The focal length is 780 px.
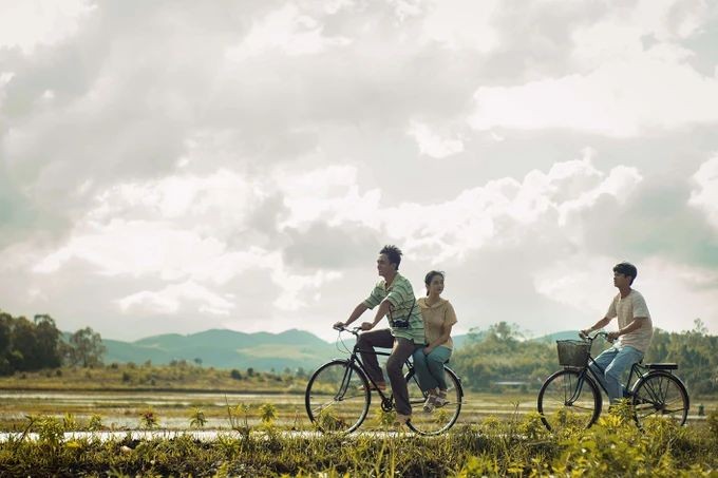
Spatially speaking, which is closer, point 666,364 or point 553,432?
point 553,432

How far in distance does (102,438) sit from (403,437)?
3.90 m

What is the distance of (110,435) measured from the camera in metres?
10.1

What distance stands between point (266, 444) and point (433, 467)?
2079 mm

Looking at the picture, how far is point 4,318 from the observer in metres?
66.7

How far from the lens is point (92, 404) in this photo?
31688 millimetres

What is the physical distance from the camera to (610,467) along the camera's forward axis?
25.9ft

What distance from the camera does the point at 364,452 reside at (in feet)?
31.4

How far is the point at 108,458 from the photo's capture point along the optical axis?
8945 mm

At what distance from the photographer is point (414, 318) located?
452 inches

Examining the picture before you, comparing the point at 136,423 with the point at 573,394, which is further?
the point at 136,423

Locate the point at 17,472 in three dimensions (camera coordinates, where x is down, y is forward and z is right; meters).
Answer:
(2.56, 8.57, -3.75)

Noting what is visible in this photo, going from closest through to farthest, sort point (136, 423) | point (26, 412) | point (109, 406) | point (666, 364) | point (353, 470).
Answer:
point (353, 470) < point (666, 364) < point (136, 423) < point (26, 412) < point (109, 406)

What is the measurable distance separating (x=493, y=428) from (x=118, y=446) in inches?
195

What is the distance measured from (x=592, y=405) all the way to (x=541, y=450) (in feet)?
8.39

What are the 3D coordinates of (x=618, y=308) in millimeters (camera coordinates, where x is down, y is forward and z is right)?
(1123, 12578, 4175)

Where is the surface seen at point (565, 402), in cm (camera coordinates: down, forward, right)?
(259, 1234, 326)

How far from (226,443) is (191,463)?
66 centimetres

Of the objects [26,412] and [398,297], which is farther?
[26,412]

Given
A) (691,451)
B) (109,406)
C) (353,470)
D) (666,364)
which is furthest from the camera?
(109,406)

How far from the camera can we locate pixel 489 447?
10078 mm

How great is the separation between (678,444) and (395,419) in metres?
4.02

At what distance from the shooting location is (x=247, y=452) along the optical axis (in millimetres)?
9383
